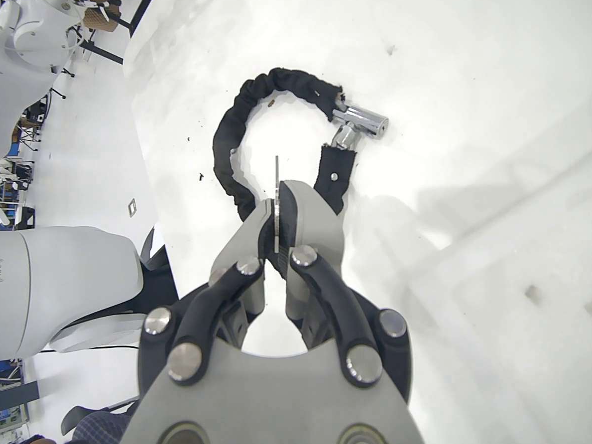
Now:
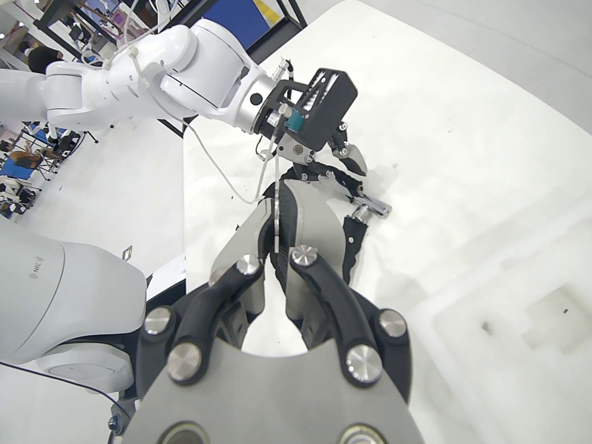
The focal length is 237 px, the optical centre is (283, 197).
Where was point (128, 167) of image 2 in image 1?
[103, 118]
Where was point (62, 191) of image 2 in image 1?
[52, 158]
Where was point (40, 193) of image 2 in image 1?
[34, 165]
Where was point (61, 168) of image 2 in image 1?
[43, 135]
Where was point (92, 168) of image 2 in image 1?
[70, 127]
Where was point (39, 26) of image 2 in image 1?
out of view
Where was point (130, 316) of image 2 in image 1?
[126, 284]
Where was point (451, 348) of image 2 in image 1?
[482, 336]
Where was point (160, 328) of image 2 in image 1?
on the gripper
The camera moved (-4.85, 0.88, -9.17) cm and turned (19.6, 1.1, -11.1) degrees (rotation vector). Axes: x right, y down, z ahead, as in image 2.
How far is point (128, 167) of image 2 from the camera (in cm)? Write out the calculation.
In image 1: (103, 118)
Lens distortion: too large to triangulate
Depth by eye ~ 276.4 cm
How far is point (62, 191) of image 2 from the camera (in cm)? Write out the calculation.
In image 1: (52, 158)
Lens distortion: too large to triangulate
Depth by eye ~ 389.9 cm
